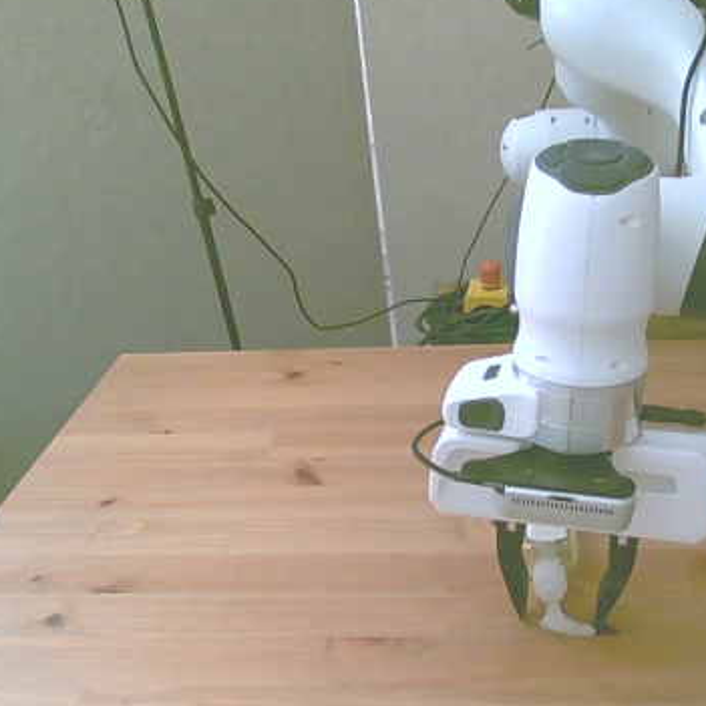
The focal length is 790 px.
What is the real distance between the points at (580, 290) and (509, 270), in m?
0.090
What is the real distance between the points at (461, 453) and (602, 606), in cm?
16.3
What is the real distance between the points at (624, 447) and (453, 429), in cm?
11.4
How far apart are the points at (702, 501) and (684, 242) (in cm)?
17.1
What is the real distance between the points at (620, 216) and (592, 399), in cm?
11.1
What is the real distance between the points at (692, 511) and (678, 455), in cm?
4.4
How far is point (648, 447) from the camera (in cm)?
51.5
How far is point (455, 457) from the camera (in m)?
0.549
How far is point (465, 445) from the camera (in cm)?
54.3
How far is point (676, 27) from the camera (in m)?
0.586
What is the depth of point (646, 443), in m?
0.515
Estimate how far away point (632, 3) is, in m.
0.590
